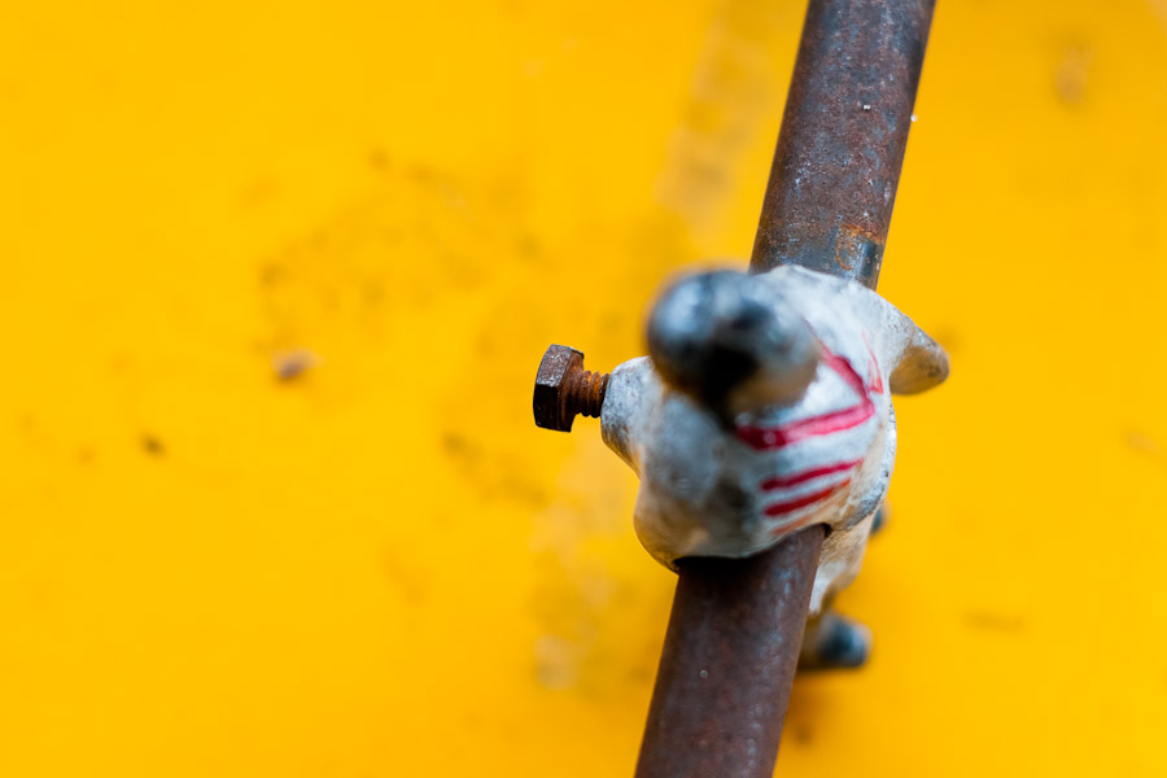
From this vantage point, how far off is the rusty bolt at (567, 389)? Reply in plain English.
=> The distance from the camera to the rusty bolt at (567, 389) is 17.4 cm.
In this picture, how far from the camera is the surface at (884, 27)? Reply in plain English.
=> In camera coordinates, the surface at (884, 27) has a depth of 19.1 cm.
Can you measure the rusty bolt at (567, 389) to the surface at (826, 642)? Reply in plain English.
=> The vector from the rusty bolt at (567, 389) to the surface at (826, 642) has a length of 9.5 cm.
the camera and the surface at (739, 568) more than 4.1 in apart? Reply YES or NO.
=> YES
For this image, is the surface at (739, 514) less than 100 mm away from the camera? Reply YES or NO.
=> NO
